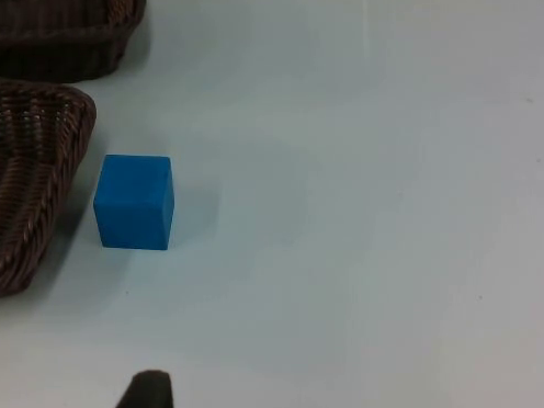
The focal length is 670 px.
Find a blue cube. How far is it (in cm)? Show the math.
Pixel: (133, 203)
Edges: (132, 248), (135, 156)
Size in pixels = √((135 − 132)² + (248 − 156)²) = 92 px
True size ≈ 6.8 cm
Distance = focal length × true size / size in pixels = 670 × 6.8 / 92 = 49.5 cm
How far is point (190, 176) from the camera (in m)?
0.542
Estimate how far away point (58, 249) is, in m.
0.500
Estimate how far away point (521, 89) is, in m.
0.590
